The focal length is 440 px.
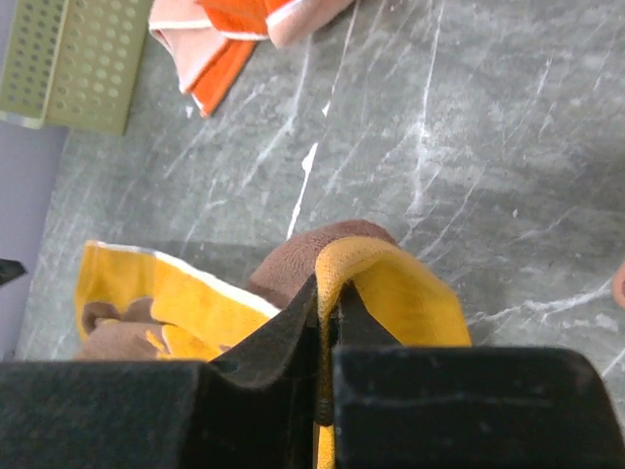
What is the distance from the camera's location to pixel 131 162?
0.501m

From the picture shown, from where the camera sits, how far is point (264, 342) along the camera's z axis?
0.087m

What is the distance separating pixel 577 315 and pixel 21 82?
69.4 centimetres

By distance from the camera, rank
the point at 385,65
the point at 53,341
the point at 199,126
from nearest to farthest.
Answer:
the point at 385,65 → the point at 199,126 → the point at 53,341

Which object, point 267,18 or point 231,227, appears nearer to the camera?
point 267,18

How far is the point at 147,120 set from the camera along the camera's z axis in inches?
19.06

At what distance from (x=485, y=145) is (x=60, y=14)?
0.633 metres

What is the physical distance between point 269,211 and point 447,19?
174mm

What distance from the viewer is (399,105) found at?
0.260 meters

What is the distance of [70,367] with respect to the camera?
1.40 inches

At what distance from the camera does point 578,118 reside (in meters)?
0.190

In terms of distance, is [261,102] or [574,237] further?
[261,102]

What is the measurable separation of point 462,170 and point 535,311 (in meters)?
0.080

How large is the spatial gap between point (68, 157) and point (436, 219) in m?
0.581

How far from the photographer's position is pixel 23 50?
598 millimetres

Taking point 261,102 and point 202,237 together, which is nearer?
point 261,102

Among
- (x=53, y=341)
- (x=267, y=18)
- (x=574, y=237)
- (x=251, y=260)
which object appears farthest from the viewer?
(x=53, y=341)

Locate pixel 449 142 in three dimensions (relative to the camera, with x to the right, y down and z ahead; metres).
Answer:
(0.075, -0.050, 0.234)

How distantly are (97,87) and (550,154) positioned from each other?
0.465 metres

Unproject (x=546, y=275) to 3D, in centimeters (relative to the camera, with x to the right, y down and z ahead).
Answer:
(10.7, 1.9, 19.3)

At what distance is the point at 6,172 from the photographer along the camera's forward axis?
0.643 m

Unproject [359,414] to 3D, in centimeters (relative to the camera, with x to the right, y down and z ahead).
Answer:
(0.3, 1.3, 3.1)

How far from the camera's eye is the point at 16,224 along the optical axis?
2.196 ft
